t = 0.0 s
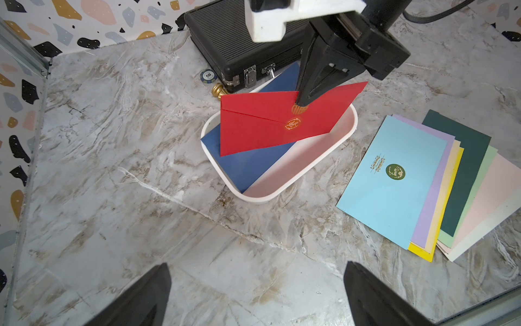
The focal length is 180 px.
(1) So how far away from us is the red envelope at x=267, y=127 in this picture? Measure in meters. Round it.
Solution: Roughly 0.26 meters
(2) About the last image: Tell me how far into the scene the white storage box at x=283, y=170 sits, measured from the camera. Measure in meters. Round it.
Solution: Roughly 0.33 meters
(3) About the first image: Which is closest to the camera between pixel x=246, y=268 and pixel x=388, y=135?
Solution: Pixel x=246, y=268
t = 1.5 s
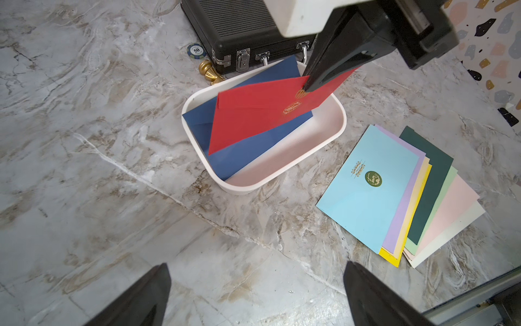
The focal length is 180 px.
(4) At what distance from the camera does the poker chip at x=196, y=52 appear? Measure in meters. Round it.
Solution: Roughly 0.37 meters
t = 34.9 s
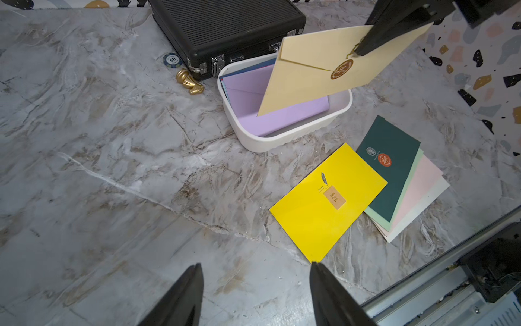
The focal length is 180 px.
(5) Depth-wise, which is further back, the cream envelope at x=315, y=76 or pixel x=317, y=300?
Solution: The cream envelope at x=315, y=76
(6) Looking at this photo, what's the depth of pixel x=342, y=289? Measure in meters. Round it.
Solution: Roughly 0.07 meters
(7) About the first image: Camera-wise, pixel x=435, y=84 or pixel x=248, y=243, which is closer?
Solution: Pixel x=248, y=243
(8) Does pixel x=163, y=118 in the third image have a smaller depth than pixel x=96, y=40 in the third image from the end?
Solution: Yes
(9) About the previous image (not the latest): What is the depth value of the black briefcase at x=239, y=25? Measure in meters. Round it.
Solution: Roughly 0.33 meters
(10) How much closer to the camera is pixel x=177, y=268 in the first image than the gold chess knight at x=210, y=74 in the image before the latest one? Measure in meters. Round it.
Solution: 0.07 meters
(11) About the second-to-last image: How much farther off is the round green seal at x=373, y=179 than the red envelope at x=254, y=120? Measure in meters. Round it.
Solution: Roughly 0.13 meters
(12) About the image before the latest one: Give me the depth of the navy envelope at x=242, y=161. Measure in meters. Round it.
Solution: Roughly 0.30 meters
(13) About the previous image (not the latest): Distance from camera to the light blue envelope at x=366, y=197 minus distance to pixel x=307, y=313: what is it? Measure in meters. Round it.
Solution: Roughly 0.07 meters
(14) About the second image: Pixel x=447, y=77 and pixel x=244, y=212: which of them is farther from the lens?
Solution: Pixel x=447, y=77
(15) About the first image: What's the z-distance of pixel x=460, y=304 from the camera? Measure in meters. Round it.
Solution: Roughly 0.26 meters
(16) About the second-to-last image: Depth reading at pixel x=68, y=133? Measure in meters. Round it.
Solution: Roughly 0.28 meters
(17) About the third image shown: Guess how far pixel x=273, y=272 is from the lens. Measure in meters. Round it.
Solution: Roughly 0.28 meters
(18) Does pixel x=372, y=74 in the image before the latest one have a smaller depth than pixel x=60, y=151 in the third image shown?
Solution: No
